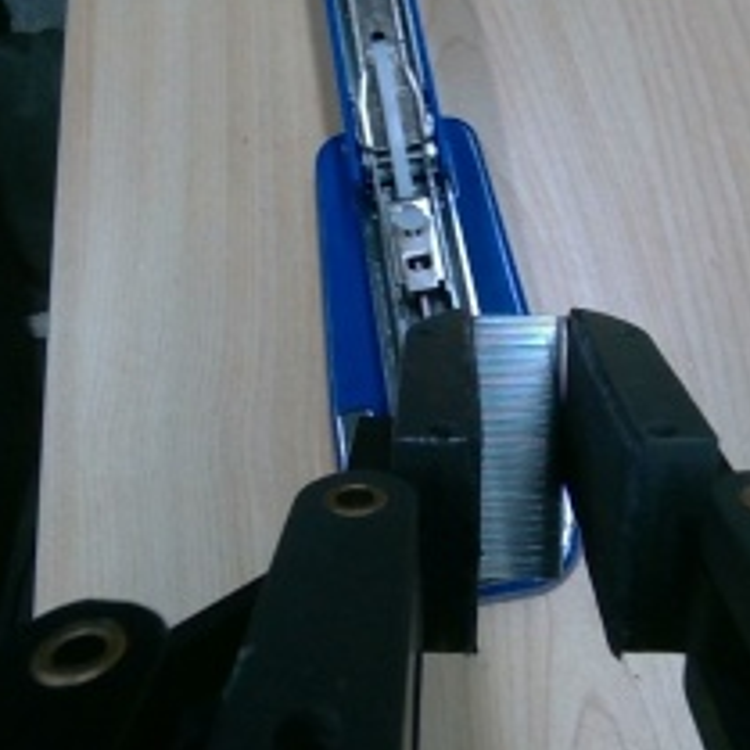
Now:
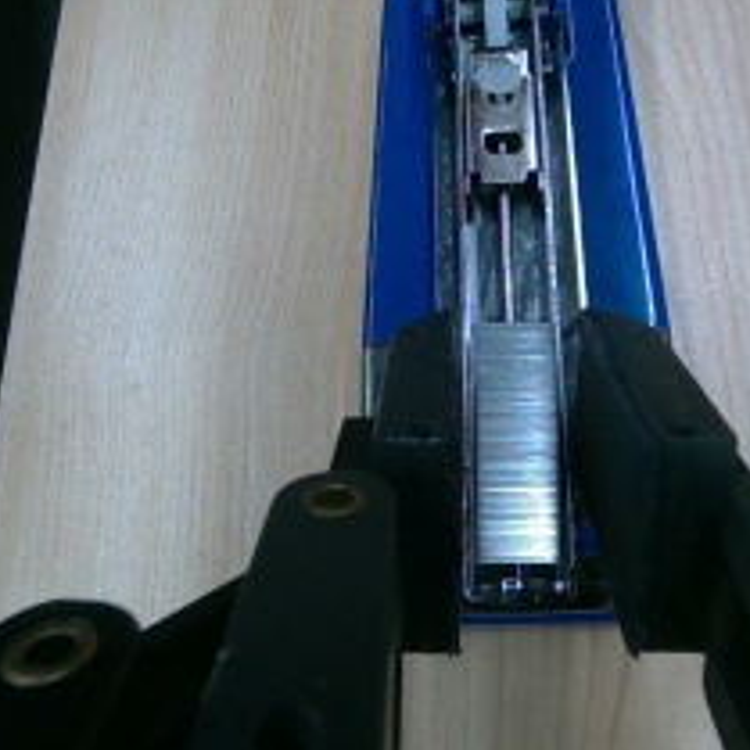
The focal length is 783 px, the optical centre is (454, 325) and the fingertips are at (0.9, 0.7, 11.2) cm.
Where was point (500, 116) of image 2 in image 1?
[415, 244]
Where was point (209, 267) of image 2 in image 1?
[202, 372]
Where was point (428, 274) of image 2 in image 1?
[376, 357]
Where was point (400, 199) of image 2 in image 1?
[346, 304]
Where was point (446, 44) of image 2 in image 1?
[369, 196]
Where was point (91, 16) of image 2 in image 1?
[83, 190]
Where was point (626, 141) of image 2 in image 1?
[501, 249]
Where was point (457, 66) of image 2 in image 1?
[379, 212]
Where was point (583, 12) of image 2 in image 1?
[460, 162]
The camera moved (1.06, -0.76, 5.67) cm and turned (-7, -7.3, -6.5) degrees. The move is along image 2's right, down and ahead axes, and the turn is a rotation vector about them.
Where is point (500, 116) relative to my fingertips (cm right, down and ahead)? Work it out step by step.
Same point in image 1: (415, 244)
Lens distortion: small
Corrected for the turn = (415, 244) rotated by (7, 7.3, 6.5) degrees = (530, 147)
Shift in y = 147 - 116 = 31 px
Pixels from centre = 147 - 325 = -178 px
Depth = (focal length * move down - pixels from centre * move ahead) / shift = (783 * (-0.76) - (-178) * 5.67) / 31 = (-595.08 - (-1009.26)) / 31 = 414.18 / 31 = 13.4 cm
Right of the camera = (x - centre x) * depth / focal length = (500 - 454) * 13.4 / 783 = 0.8 cm
Down from the camera = (y - centre y) * depth / focal length = (116 - 325) * 13.4 / 783 = -3.6 cm
Offset = (right, down, depth) - fingertips = (0.8, -3.6, 13.4) - (0.9, 0.7, 11.2) = (-0.1, -4.3, 2.2) cm
Between the fingers? no
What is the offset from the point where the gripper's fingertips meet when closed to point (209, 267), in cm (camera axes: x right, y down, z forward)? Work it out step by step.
Same point in image 1: (202, 372)
Lens distortion: small
Corrected for the turn = (202, 372) rotated by (7, 7.3, 6.5) degrees = (310, 254)
Shift in x = 310 - 209 = 101 px
Pixels from centre = 310 - 454 = -144 px
Depth = (focal length * move right - pixels from centre * move ahead) / shift = (783 * 1.06 - (-144) * 5.67) / 101 = (829.98 - (-816.48)) / 101 = 1646.46 / 101 = 16.3 cm
Right of the camera = (x - centre x) * depth / focal length = (209 - 454) * 16.3 / 783 = -5.1 cm
Down from the camera = (y - centre y) * depth / focal length = (267 - 325) * 16.3 / 783 = -1.2 cm
Offset = (right, down, depth) - fingertips = (-5.1, -1.2, 16.3) - (0.9, 0.7, 11.2) = (-6.0, -1.9, 5.1) cm
Between the fingers? no
